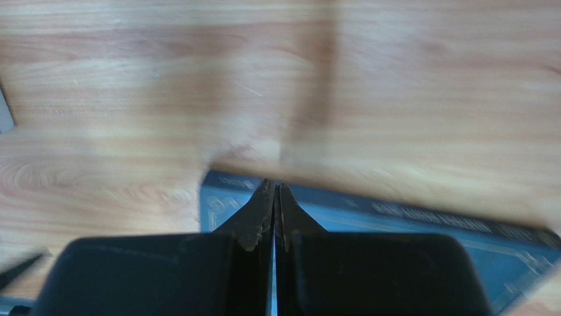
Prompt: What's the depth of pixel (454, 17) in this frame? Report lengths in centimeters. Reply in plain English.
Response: Pixel (454, 17) has a depth from the camera of 11.4 cm.

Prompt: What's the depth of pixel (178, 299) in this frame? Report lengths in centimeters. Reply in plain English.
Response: Pixel (178, 299) has a depth from the camera of 3.0 cm.

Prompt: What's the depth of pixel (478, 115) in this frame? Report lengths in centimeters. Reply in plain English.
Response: Pixel (478, 115) has a depth from the camera of 13.5 cm.

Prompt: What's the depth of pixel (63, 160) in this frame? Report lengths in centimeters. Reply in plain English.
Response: Pixel (63, 160) has a depth from the camera of 18.7 cm.

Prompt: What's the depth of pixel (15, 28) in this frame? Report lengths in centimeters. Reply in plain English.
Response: Pixel (15, 28) has a depth from the camera of 14.0 cm.

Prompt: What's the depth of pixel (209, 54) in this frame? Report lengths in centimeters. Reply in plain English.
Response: Pixel (209, 54) has a depth from the camera of 13.5 cm.

